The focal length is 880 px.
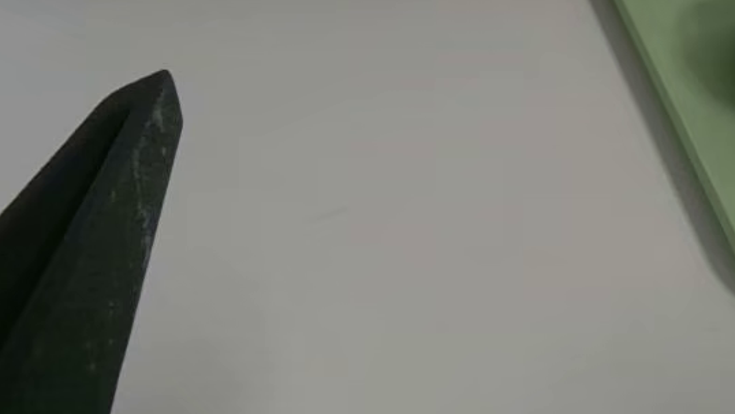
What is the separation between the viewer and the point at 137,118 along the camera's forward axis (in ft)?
0.368

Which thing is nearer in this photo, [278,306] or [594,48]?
[278,306]

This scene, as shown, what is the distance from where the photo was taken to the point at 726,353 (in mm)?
325

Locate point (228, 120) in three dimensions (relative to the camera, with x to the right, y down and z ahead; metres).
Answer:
(-0.057, -0.036, 0.369)

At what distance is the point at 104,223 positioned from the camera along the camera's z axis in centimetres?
9.8

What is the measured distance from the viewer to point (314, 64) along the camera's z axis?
0.383 meters

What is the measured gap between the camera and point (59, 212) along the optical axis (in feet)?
0.317

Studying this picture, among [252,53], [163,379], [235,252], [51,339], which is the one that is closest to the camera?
[51,339]

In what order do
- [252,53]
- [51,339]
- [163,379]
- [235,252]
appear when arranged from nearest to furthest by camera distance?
[51,339], [163,379], [235,252], [252,53]

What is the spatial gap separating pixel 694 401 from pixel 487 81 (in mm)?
155

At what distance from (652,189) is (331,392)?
0.501ft

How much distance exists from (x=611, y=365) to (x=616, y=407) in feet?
0.050

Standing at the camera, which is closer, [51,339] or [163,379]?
[51,339]

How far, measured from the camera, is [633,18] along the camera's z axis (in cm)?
37.9

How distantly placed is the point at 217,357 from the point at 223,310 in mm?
17

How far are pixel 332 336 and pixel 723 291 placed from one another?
151 millimetres

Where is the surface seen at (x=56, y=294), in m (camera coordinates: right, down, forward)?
(-0.029, 0.008, 0.085)

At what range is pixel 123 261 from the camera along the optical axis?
0.347 ft

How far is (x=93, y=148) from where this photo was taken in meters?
0.106

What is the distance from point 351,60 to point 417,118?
0.040 m

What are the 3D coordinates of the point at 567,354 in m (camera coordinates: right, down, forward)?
(0.074, 0.054, 0.325)

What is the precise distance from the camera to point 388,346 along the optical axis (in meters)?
0.327
